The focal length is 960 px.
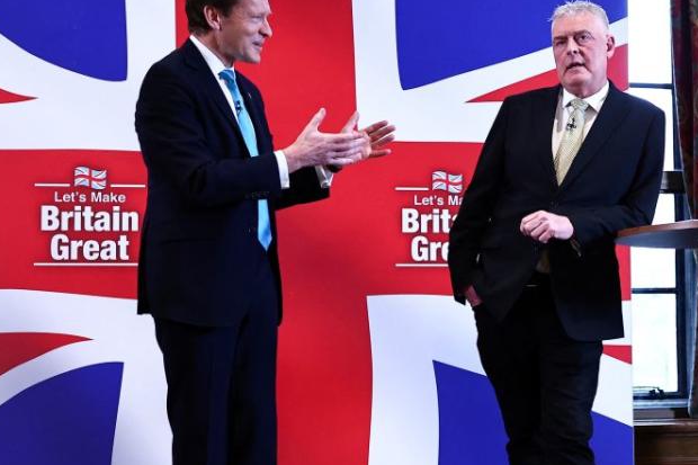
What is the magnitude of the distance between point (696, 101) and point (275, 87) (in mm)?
1693

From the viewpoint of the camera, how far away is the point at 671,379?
13.4 ft

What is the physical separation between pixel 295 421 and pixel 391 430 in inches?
13.1

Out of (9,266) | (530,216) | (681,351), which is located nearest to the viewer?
(530,216)

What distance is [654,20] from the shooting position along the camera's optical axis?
423cm

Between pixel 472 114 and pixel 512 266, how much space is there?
4.30ft

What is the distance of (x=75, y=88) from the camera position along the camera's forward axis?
10.9 ft

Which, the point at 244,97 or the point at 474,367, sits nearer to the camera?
the point at 244,97

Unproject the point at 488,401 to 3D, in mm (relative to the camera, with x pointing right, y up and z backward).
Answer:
(491, -595, -3337)

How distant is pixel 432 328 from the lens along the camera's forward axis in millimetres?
3347

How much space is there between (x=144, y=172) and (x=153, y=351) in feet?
2.03

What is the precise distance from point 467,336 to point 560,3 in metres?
1.27

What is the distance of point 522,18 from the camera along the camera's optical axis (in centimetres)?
352

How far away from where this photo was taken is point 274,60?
135 inches

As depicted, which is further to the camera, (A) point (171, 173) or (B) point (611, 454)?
(B) point (611, 454)

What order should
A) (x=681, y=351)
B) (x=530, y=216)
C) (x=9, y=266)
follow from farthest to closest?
(x=681, y=351) → (x=9, y=266) → (x=530, y=216)

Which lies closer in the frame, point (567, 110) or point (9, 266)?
point (567, 110)

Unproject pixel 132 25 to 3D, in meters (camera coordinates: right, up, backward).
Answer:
(-0.75, 0.72, -3.37)

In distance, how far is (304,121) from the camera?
3.43 meters

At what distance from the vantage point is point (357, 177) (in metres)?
3.41

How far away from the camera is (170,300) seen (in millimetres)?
2172

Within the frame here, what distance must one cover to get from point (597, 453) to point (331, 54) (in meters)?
1.70

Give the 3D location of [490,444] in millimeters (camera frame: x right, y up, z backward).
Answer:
(497, -744, -3320)
